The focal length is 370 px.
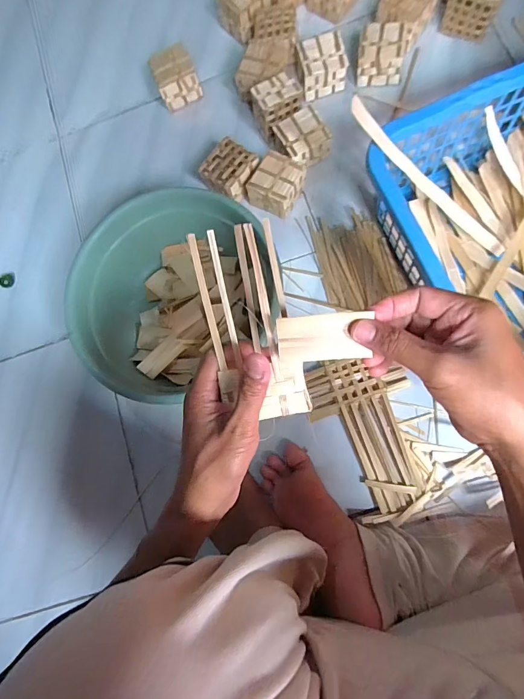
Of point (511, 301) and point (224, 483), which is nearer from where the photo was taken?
point (224, 483)

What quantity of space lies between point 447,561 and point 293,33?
822mm

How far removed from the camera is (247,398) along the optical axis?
27.4cm

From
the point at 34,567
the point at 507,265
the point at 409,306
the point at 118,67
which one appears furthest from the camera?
the point at 118,67

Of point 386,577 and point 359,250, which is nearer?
point 386,577

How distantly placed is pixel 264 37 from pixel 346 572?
822 mm

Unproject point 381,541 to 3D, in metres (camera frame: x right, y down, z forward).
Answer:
(0.157, 0.252, 0.486)

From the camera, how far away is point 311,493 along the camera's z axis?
508mm

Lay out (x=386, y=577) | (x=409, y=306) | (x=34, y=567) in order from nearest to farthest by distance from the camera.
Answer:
(x=409, y=306) < (x=386, y=577) < (x=34, y=567)

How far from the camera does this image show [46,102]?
701 mm

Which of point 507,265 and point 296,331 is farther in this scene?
point 507,265

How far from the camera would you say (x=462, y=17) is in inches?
23.49

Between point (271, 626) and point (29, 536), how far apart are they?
0.542m

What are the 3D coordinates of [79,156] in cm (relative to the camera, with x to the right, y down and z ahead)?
(-33.4, -35.4, 68.0)

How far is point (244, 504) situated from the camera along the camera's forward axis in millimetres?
533

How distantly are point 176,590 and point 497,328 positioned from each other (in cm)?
24.1

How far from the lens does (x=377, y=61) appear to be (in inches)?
23.21

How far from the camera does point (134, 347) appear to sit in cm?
59.0

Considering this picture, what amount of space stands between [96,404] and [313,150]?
0.535 m

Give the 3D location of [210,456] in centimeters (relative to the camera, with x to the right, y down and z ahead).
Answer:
(-3.8, 7.9, 27.6)

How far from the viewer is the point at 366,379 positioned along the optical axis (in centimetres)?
54.3

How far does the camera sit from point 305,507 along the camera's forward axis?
500mm

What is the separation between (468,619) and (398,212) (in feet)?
1.603
